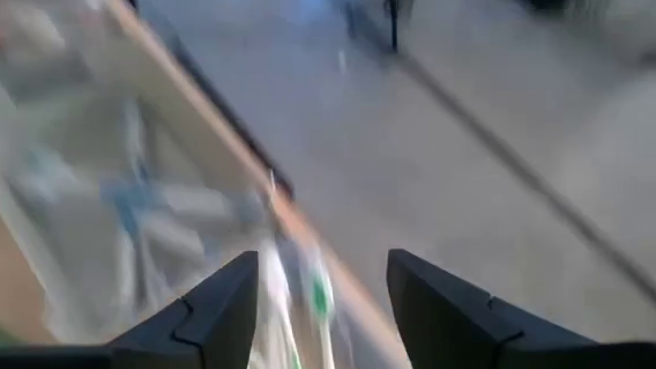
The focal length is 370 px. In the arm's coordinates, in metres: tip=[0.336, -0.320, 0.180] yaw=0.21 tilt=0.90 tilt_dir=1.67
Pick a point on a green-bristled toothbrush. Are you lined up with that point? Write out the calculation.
Green-bristled toothbrush: pixel (321, 302)
Where the gripper would land if lowered straight down: (285, 331)
Gap right in the picture ≈ 0.020 m
Gap up in the picture ≈ 0.015 m
Picture right, in the arm's axes = (cos(yaw), sin(yaw)) = (cos(0.21), sin(0.21)) = (0.978, 0.208)
Picture up, in the arm's axes = (-sin(yaw), cos(yaw)) = (-0.208, 0.978)
Move = gap right × picture right + gap up × picture up = 0.020 × (0.978, 0.208) + 0.015 × (-0.208, 0.978) = (0.016, 0.019) m
Goal = tip + move = (0.336, -0.320) + (0.016, 0.019) = (0.352, -0.301) m
Distance to move = √(0.016² + 0.019²) = 0.025 m
Lined up (within 0.02 m)? 0.025 ≥ 0.02, so no
